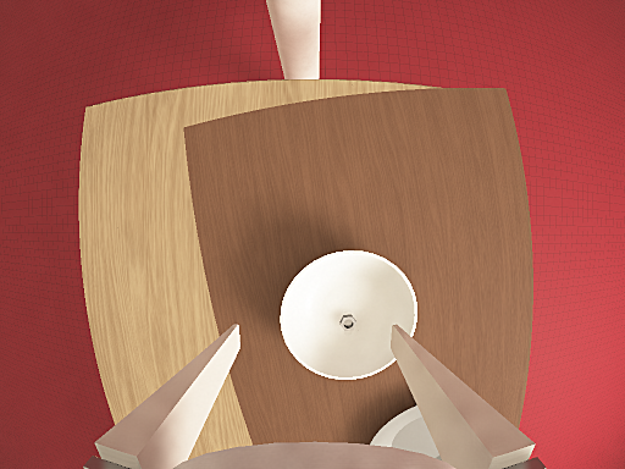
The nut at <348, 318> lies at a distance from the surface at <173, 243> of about 22 centimetres.
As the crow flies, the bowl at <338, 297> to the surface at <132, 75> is 136 centimetres.
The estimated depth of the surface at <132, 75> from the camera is 108 centimetres.
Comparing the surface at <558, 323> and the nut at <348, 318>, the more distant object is the surface at <558, 323>.
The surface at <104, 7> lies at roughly 105 centimetres from the camera.
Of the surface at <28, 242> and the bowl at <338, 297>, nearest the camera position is the bowl at <338, 297>.
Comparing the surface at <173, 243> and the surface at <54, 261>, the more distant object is the surface at <54, 261>.
